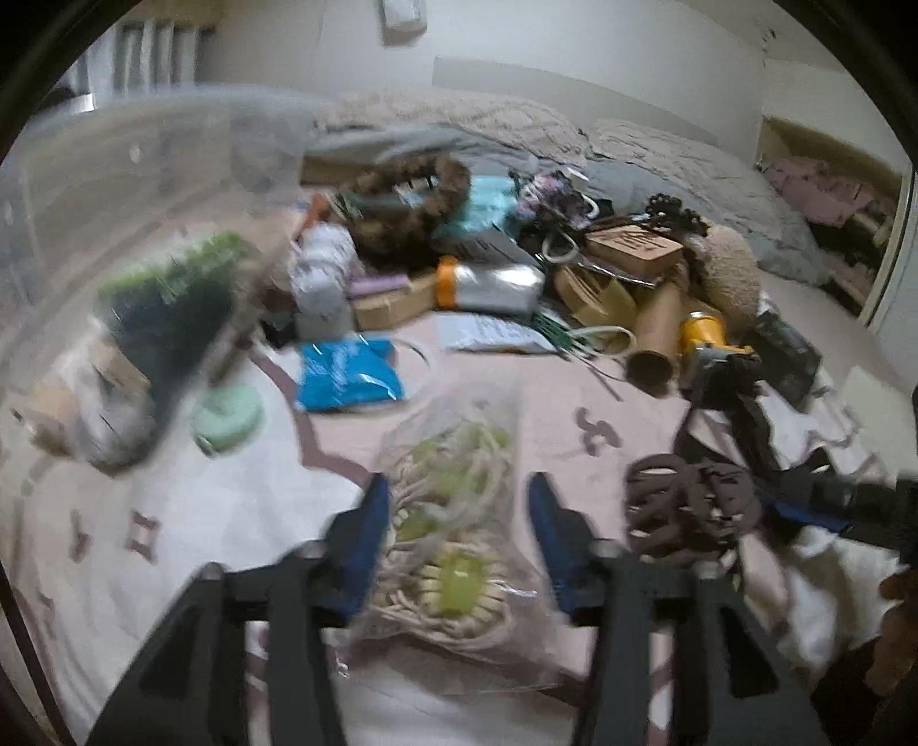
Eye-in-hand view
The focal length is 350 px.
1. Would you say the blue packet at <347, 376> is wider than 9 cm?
No.
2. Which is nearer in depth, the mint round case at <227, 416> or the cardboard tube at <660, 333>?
The mint round case.
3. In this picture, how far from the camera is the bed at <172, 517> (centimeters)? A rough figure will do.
13 cm.
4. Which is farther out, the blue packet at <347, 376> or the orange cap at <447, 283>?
The orange cap.
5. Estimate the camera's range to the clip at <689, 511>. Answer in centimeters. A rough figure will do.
13 cm.
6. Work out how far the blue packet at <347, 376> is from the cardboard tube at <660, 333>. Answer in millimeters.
228 mm.
